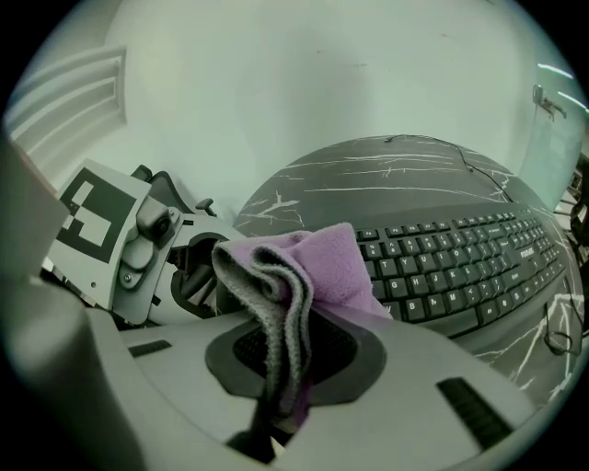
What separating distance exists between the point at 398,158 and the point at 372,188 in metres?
0.166

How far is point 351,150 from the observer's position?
38.5cm

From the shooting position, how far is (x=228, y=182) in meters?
0.815

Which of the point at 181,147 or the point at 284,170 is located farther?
the point at 181,147

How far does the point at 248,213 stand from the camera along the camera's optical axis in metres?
0.291

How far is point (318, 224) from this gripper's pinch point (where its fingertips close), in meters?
0.125

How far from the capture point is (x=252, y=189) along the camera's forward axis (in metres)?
0.808

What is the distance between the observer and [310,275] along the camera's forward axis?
3.43 inches

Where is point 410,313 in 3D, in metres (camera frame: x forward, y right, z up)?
(0.079, 0.085, -0.059)

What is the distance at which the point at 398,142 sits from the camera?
35.9 centimetres

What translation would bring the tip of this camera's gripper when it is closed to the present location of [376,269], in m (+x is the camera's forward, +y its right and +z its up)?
(0.004, 0.077, 0.022)

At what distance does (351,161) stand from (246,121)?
53.4 centimetres

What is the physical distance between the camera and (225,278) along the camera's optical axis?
0.267 ft

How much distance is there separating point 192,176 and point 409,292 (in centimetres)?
124.0

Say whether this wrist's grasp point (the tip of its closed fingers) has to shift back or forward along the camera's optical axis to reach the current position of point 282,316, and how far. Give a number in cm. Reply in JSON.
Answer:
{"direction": "back", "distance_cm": 3.4}

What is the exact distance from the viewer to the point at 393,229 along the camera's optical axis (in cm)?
12.9

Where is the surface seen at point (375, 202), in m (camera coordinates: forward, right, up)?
(0.198, 0.122, 0.049)

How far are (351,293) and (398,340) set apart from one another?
45mm

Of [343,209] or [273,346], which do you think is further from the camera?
[343,209]

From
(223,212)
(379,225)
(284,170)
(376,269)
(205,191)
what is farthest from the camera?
(223,212)

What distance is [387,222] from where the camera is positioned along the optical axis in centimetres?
13.9

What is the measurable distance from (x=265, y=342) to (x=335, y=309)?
0.046 metres

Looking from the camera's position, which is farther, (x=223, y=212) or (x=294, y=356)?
(x=223, y=212)

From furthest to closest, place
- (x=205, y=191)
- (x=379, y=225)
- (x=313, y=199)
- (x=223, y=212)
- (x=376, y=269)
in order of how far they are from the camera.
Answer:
(x=223, y=212)
(x=205, y=191)
(x=313, y=199)
(x=379, y=225)
(x=376, y=269)

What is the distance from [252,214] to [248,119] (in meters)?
0.546

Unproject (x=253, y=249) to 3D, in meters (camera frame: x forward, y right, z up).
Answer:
(0.087, -0.028, -0.010)

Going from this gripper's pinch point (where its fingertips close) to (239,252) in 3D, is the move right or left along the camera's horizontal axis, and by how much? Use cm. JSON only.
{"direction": "left", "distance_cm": 3.0}
